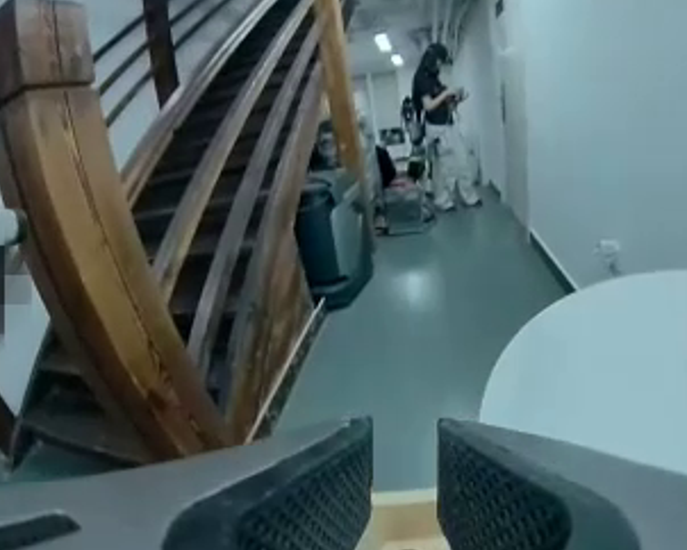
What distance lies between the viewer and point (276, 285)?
1.441 metres

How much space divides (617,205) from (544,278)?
885mm

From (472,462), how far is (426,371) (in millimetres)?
1371

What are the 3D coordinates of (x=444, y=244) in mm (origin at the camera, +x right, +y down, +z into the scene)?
(763, -232, 2511)

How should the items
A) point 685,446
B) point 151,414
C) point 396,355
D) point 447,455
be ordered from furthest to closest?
point 396,355 > point 151,414 > point 685,446 > point 447,455

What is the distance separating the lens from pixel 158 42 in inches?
89.44

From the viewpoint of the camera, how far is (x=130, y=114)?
7.244ft

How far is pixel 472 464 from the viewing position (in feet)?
0.302

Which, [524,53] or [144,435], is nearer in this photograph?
[144,435]

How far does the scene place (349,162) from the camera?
7.636 feet

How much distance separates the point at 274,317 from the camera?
1.408 meters

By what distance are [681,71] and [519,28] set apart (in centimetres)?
166.3

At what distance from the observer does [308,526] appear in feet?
0.282

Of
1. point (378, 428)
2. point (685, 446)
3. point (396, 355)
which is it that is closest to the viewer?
point (685, 446)

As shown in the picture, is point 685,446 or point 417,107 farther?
point 417,107

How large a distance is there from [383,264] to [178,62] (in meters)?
2.406

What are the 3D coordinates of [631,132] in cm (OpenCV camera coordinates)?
(89.1, -45.0, 79.2)

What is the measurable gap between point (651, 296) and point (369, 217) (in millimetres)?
2153

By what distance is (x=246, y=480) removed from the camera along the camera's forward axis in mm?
73

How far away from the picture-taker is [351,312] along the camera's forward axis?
1.925m

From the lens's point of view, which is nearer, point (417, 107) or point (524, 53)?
point (524, 53)

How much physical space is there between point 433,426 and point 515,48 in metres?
2.418

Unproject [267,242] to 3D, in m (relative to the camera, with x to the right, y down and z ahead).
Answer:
(-0.307, -0.130, 1.386)
